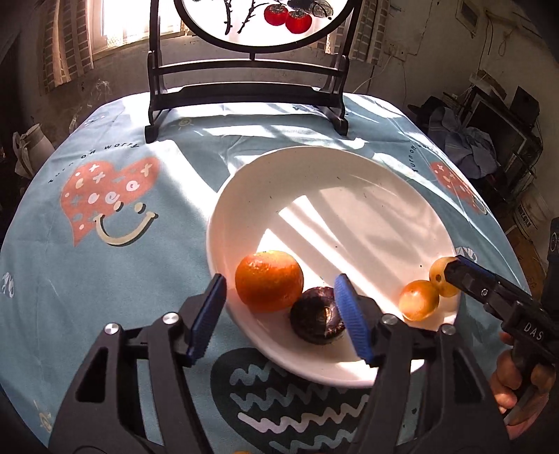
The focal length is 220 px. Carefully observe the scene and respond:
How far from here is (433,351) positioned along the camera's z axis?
2.24 inches

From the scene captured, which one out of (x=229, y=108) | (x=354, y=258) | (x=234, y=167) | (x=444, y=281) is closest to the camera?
(x=444, y=281)

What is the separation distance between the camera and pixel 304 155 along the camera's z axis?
0.819ft

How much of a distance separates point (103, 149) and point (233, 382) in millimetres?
373

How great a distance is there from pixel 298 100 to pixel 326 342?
398 millimetres

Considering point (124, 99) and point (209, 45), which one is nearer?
point (124, 99)

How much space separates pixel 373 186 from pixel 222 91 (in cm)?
30.1

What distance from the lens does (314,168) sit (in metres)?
0.254

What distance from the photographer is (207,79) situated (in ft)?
2.493

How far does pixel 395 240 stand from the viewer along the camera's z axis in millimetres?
214

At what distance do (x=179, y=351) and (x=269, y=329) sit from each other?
82mm

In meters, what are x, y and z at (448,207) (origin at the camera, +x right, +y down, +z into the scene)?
(0.264, -0.021, 0.260)

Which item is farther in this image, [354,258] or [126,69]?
[126,69]

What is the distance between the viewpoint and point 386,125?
16.53 inches

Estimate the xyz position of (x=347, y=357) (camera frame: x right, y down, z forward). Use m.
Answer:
(0.051, 0.102, 0.132)

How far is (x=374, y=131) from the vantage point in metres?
0.390

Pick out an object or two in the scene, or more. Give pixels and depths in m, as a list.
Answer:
- tablecloth (105, 196): 0.195 m
- dark purple fruit (316, 320): 0.132 m
- white plate (314, 182): 0.251 m
- round painted screen (252, 87): 0.335 m

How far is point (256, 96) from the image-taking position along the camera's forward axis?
1.140ft
